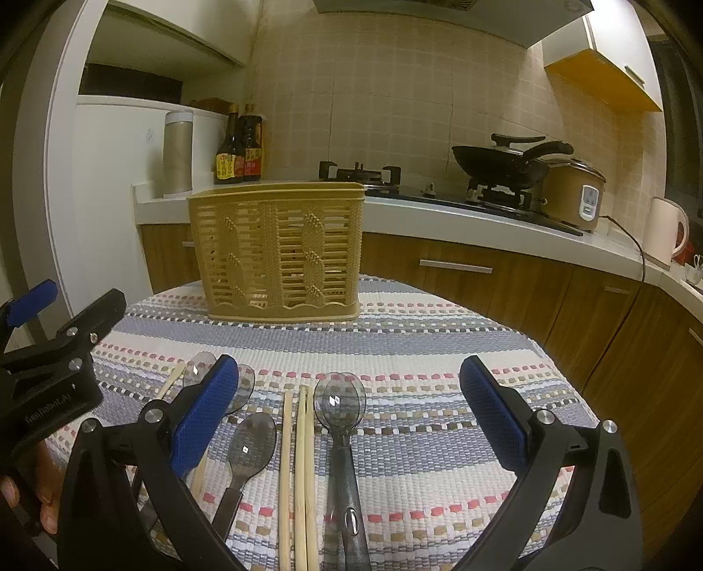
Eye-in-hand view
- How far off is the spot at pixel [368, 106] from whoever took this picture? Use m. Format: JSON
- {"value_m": 0.826}
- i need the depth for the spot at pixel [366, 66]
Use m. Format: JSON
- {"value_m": 0.756}
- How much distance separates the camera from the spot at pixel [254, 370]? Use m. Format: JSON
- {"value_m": 0.224}
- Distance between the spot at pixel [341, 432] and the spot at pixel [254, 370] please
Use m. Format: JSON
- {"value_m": 0.099}
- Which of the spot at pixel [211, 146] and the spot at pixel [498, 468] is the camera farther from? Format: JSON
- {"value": "spot at pixel [211, 146]"}
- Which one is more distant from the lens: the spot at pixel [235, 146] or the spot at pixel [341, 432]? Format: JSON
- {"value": "spot at pixel [235, 146]"}
